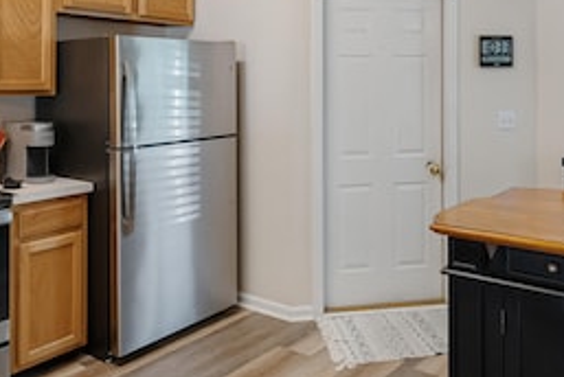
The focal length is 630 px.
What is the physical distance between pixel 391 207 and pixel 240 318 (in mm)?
1136

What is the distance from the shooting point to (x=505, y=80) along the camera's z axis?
3928 millimetres

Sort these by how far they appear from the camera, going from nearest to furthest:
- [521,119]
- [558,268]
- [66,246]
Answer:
[558,268]
[66,246]
[521,119]

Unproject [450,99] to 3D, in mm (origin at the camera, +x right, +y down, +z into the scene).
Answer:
(1071, -565, 3838)

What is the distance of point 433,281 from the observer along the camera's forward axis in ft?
13.4

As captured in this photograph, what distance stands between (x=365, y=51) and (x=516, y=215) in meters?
1.84

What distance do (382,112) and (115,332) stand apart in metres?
1.94

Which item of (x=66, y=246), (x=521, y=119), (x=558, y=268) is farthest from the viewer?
(x=521, y=119)

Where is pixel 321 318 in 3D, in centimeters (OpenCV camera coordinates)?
(25, 74, 389)

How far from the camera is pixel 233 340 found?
367cm

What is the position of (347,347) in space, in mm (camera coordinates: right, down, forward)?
(372, 826, 3541)

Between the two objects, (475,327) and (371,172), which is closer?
(475,327)

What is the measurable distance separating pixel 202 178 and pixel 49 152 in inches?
32.6

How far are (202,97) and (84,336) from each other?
4.53 ft

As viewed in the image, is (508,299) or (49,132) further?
(49,132)

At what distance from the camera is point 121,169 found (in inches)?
129

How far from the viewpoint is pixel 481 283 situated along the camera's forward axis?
85.9 inches

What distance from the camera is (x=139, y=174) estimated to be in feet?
11.0

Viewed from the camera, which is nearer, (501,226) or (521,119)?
(501,226)

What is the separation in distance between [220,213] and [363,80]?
3.89 feet

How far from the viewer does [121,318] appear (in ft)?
11.1

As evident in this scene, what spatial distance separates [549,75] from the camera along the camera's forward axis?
3.98m

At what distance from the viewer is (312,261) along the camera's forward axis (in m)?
3.88
